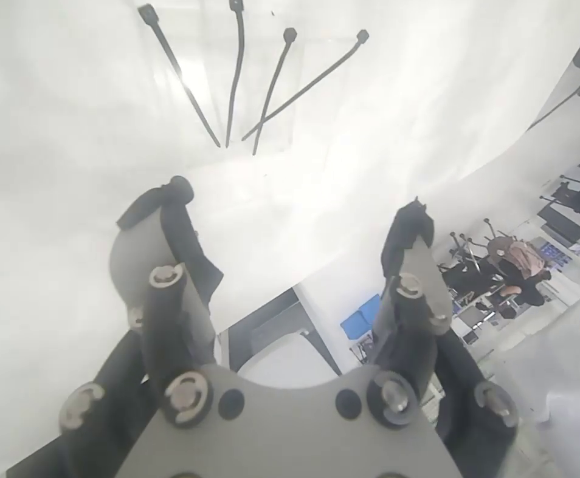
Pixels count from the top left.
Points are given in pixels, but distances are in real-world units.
how far away is the spot at (56, 142) from the spot at (190, 119)
A rough figure will do.
~7 centimeters.

I want the one farther from the camera, the spot at (104, 183) or the spot at (568, 68).
The spot at (568, 68).

Depth of the spot at (89, 59) from the viewer? A rough figure will do.
~12 centimeters.

